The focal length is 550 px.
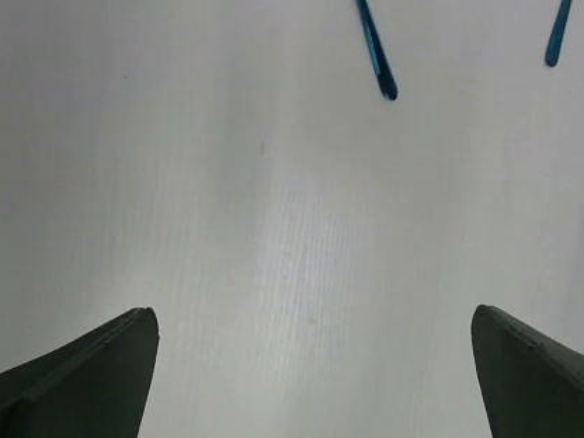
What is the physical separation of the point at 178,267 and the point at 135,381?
0.194 meters

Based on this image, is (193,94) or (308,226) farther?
(308,226)

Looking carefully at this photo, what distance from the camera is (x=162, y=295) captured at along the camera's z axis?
322mm

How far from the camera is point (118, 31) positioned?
0.986 ft

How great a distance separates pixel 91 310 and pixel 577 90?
377 millimetres

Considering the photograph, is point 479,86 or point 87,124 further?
point 479,86

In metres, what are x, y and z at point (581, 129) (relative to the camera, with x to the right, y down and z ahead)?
(0.224, -0.069, 0.418)

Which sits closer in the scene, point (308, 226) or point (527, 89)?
point (308, 226)

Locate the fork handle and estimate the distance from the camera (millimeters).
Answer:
(361, 9), 345 millimeters

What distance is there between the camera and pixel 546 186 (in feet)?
1.354

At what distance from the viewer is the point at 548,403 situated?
9.7 centimetres

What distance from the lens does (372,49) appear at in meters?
0.351

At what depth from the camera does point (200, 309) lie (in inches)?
13.02

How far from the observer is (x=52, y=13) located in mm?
289

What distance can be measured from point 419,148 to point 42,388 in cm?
31.7

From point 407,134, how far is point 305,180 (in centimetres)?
7.9

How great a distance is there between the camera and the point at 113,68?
302 millimetres

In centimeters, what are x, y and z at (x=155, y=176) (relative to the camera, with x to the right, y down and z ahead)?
(-7.7, -2.4, 31.5)
